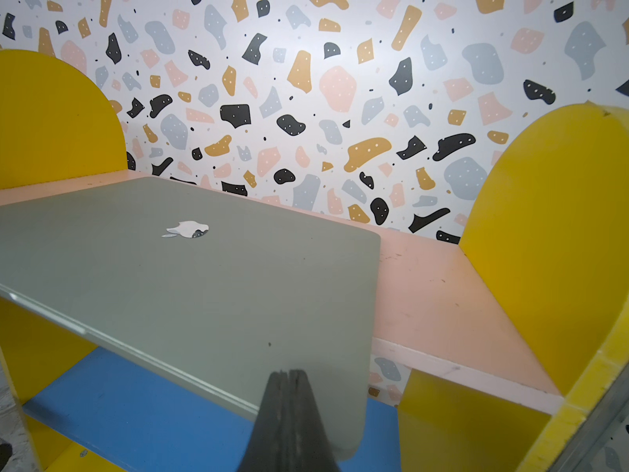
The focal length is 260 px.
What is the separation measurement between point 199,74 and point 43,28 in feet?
1.071

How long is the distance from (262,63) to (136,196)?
0.910 feet

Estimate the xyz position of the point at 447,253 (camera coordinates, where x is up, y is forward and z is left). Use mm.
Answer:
(-17, 296, -139)

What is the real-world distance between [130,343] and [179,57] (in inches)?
19.00

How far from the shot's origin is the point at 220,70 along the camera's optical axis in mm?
427

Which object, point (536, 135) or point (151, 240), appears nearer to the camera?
point (151, 240)

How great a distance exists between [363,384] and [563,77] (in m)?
0.418

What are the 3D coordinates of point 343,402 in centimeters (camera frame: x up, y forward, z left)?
(-6.2, 10.8, -1.1)

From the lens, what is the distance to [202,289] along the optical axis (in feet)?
0.501

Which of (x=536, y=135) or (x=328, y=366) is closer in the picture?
(x=328, y=366)

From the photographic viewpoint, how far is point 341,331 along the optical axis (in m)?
0.143

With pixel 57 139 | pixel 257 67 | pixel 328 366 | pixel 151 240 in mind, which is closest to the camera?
pixel 328 366

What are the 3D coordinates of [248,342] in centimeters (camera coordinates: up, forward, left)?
(-4.8, 12.5, 3.2)

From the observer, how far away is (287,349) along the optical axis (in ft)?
0.413

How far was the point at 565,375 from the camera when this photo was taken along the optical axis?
148 millimetres

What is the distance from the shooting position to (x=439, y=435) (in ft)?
0.883

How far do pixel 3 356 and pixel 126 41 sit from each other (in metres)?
0.482

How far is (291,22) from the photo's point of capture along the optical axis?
0.382m

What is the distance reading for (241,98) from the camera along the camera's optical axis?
0.433 m

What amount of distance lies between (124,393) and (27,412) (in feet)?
0.367

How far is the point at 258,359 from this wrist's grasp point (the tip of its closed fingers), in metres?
0.028

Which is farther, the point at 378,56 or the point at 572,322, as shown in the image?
the point at 378,56

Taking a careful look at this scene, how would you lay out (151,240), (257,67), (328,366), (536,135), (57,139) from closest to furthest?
1. (328,366)
2. (151,240)
3. (536,135)
4. (57,139)
5. (257,67)

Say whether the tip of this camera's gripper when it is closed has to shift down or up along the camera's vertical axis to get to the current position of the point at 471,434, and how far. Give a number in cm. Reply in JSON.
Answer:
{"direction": "down", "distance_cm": 9.2}

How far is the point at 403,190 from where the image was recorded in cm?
41.3

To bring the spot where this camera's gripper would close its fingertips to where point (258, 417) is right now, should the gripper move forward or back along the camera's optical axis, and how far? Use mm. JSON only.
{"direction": "back", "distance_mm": 24}

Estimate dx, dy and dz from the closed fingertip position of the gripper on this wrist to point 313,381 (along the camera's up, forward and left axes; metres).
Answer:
(-0.007, 0.018, -0.008)
